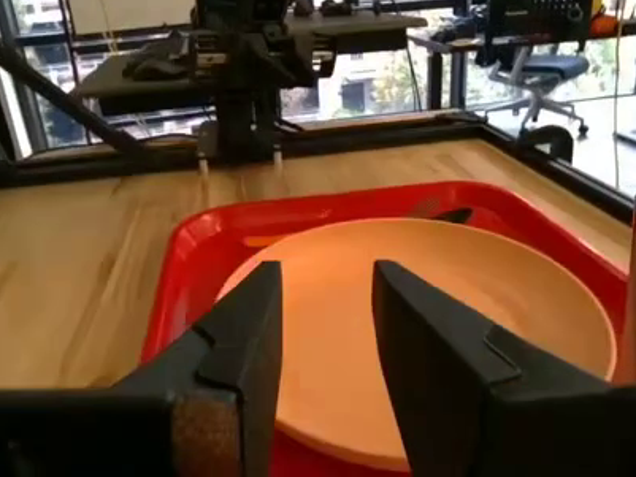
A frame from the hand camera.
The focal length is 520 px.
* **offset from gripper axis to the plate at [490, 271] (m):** right: 0.151 and down: 0.145
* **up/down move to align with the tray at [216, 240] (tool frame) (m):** down: 0.174
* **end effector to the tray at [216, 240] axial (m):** 0.378
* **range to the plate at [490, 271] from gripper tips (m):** 0.335
